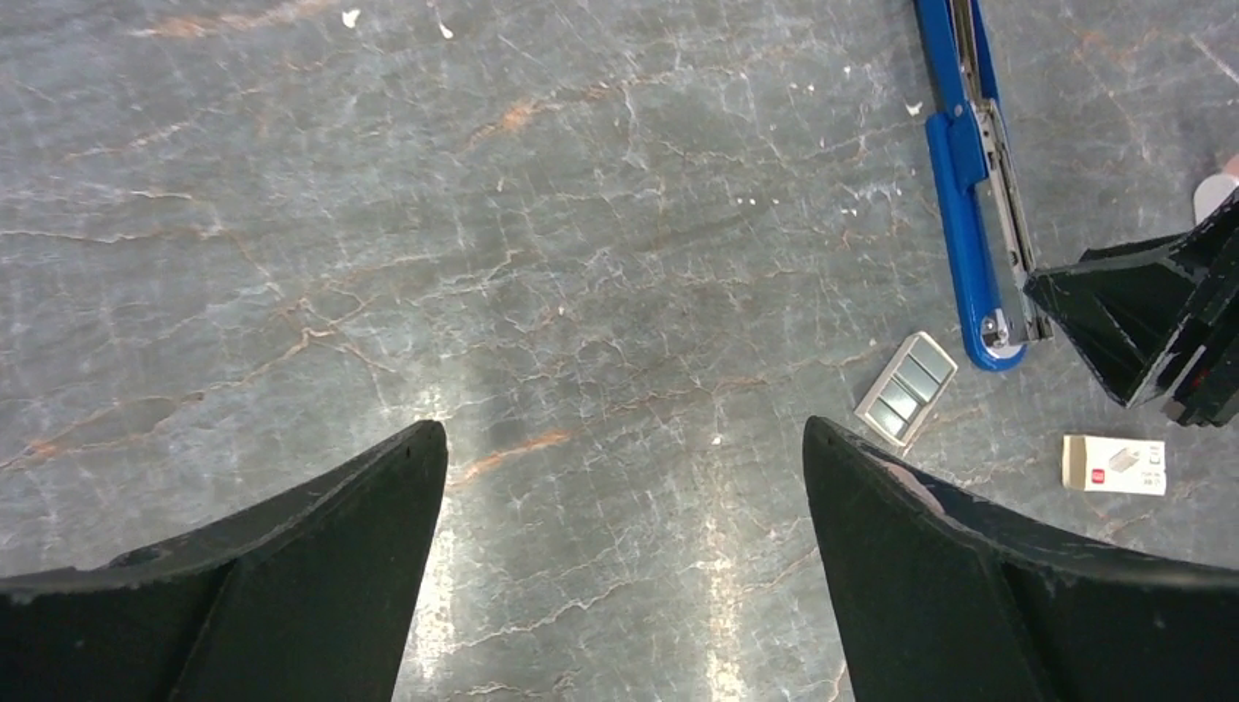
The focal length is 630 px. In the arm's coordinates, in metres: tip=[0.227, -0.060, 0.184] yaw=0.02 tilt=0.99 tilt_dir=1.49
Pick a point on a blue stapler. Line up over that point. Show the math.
Blue stapler: pixel (1004, 322)
Where the gripper would land: (571, 422)
Gap right in the image ~ 0.241 m
Gap up in the image ~ 0.053 m
Image right, in the arm's axes = (cos(yaw), sin(yaw)) = (cos(0.02), sin(0.02)) = (1.000, 0.020)
Image up, in the arm's axes = (-sin(yaw), cos(yaw)) = (-0.020, 1.000)
Move = gap right * image right + gap up * image up = 0.241 * (1.000, 0.020) + 0.053 * (-0.020, 1.000) = (0.240, 0.058) m
Goal = tip + move = (0.227, -0.060) + (0.240, 0.058) = (0.467, -0.002) m
Length of the move = sqrt(0.240**2 + 0.058**2) = 0.247 m
Already lined up (within 0.02 m)? 0.247 >= 0.02, so no
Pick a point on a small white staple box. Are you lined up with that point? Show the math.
Small white staple box: pixel (1108, 464)
Where the gripper would land: (571, 422)
Gap right in the image ~ 0.304 m
Gap up in the image ~ -0.027 m
Image right, in the arm's axes = (cos(yaw), sin(yaw)) = (cos(0.02), sin(0.02)) = (1.000, 0.020)
Image up, in the arm's axes = (-sin(yaw), cos(yaw)) = (-0.020, 1.000)
Move = gap right * image right + gap up * image up = 0.304 * (1.000, 0.020) + (-0.027) * (-0.020, 1.000) = (0.305, -0.021) m
Goal = tip + move = (0.227, -0.060) + (0.305, -0.021) = (0.532, -0.081) m
Length of the move = sqrt(0.305**2 + (-0.021)**2) = 0.306 m
Lined up (within 0.02 m)? 0.306 >= 0.02, so no
